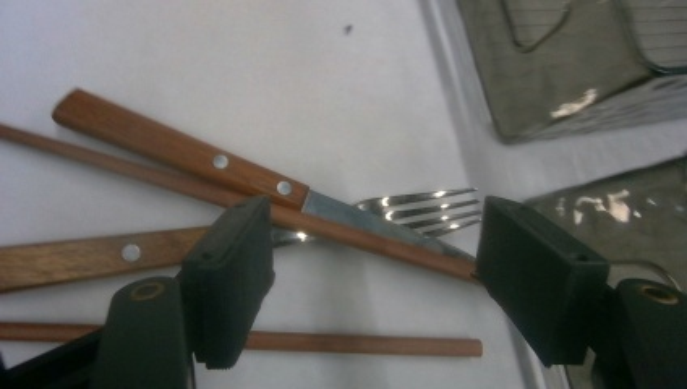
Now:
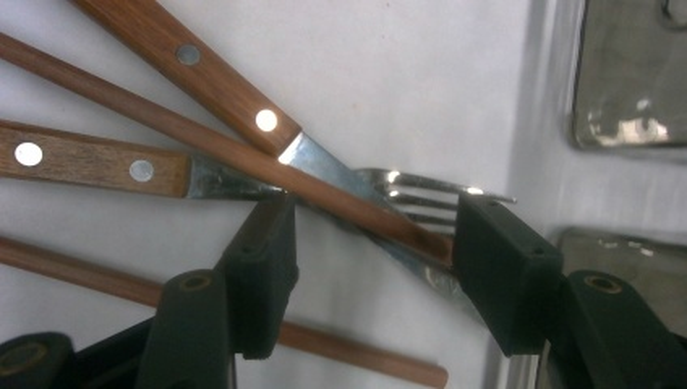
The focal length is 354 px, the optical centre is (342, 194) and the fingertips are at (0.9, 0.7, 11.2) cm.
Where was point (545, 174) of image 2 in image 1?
[492, 167]
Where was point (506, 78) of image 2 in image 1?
[438, 112]
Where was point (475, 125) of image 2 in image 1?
[429, 149]
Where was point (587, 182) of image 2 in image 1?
[525, 165]
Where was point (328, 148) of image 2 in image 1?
[331, 195]
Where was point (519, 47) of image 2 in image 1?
[439, 89]
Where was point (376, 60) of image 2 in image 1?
[345, 126]
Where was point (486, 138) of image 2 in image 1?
[440, 155]
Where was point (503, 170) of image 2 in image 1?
[462, 174]
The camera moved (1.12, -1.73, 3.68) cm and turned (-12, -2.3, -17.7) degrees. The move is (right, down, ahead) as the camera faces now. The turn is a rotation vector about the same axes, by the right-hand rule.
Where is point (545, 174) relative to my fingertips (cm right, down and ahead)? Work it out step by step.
Same point in image 1: (492, 167)
Lens distortion: small
Without the rotation = (492, 167) rotated by (12, 2.3, 17.7) degrees = (526, 142)
Parallax in y = 142 − 174 = -32 px
Pixels from centre = 142 − 194 = -52 px
Depth = (focal length × move down − pixels from centre × move ahead) ÷ parallax = (354 × (-1.73) − (-52) × 3.68) ÷ (-32) = (-612.42 − (-191.36)) ÷ (-32) = -421.06 ÷ (-32) = 13.2 cm
Right of the camera = (x − centre x) × depth ÷ focal length = (545 − 342) × 13.2 ÷ 354 = 7.6 cm
Down from the camera = (y − centre y) × depth ÷ focal length = (174 − 194) × 13.2 ÷ 354 = -0.7 cm
Offset = (right, down, depth) − fingertips = (7.6, -0.7, 13.2) − (0.9, 0.7, 11.2) = (6.7, -1.4, 2.0) cm
If I closed now, would that point be between the fingertips? no
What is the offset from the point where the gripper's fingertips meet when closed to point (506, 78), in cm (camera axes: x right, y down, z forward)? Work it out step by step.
Same point in image 1: (438, 112)
Lens distortion: small, but the shift is too small to rely on once the turn is undone
Depth by eye ≈ 13.3 cm
Right of the camera = (x − centre x) × depth ÷ focal length = (506 − 342) × 13.3 ÷ 354 = 6.2 cm
Down from the camera = (y − centre y) × depth ÷ focal length = (78 − 194) × 13.3 ÷ 354 = -4.4 cm
Offset = (right, down, depth) − fingertips = (6.2, -4.4, 13.3) − (0.9, 0.7, 11.2) = (5.3, -5.1, 2.1) cm
If I closed now, would that point be between the fingertips? no
